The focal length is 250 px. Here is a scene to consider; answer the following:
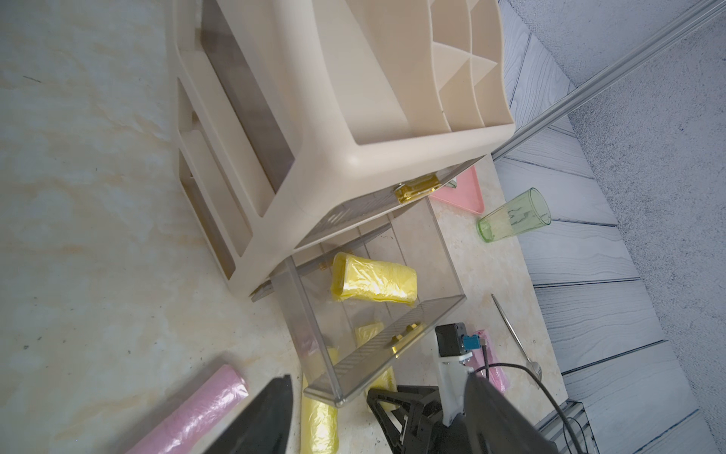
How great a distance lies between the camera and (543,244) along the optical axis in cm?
74.5

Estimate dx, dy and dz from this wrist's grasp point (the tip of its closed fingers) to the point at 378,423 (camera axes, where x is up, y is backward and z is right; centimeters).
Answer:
(-15.1, -20.4, 0.8)

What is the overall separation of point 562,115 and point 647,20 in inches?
8.19

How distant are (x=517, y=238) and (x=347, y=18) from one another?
0.752 metres

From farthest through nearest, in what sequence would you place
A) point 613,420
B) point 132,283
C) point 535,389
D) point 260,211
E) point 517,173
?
point 517,173 → point 613,420 → point 535,389 → point 132,283 → point 260,211

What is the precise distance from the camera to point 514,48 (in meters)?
0.561

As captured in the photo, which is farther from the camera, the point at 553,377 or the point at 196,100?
the point at 553,377

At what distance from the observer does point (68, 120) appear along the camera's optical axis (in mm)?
249

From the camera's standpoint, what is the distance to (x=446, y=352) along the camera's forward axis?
10.30 inches

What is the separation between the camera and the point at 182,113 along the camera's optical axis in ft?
0.638

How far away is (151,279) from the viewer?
0.806 ft

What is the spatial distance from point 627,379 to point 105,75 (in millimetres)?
1067

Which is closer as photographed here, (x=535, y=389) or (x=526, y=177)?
(x=535, y=389)

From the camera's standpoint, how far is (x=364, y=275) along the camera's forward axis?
246mm

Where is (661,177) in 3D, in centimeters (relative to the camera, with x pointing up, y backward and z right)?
(13.6, -57.6, 65.6)

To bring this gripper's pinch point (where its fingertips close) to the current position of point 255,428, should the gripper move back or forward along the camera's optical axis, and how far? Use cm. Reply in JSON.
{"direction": "back", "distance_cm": 2.9}

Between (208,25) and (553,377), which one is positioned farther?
(553,377)

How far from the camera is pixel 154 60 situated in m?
0.313

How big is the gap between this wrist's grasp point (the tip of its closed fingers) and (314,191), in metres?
0.075

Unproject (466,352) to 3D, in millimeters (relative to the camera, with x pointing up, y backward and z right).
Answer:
(-108, -263, 98)

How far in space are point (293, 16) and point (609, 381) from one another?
2.977ft

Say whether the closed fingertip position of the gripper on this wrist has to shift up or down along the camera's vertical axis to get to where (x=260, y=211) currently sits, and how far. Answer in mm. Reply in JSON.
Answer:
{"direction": "up", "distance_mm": 67}

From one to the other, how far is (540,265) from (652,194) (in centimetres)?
28.0

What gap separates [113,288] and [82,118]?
0.167 meters

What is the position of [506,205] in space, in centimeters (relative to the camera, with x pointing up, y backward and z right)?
(7.4, -57.8, 30.6)

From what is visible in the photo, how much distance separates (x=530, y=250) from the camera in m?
0.770

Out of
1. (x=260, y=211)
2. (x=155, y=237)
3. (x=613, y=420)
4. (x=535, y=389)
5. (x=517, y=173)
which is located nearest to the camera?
(x=260, y=211)
